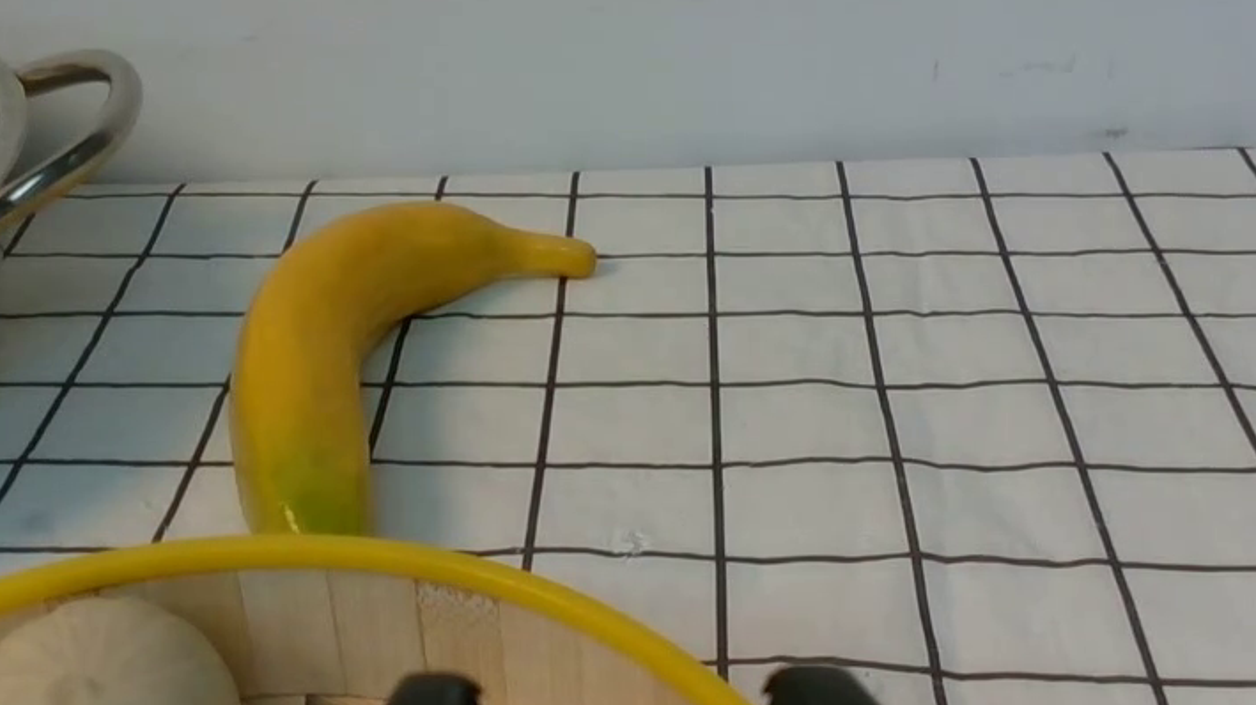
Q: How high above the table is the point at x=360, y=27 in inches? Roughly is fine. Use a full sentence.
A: The point at x=360, y=27 is 2 in above the table.
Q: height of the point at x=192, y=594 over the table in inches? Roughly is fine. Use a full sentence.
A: Relative to the table, the height of the point at x=192, y=594 is 2 in.
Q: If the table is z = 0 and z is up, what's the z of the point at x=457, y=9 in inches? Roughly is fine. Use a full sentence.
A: Relative to the table, the height of the point at x=457, y=9 is 2 in.
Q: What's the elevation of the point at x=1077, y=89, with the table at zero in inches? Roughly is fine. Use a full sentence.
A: The point at x=1077, y=89 is 1 in above the table.
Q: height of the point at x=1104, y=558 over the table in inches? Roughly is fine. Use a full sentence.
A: Relative to the table, the height of the point at x=1104, y=558 is 0 in.
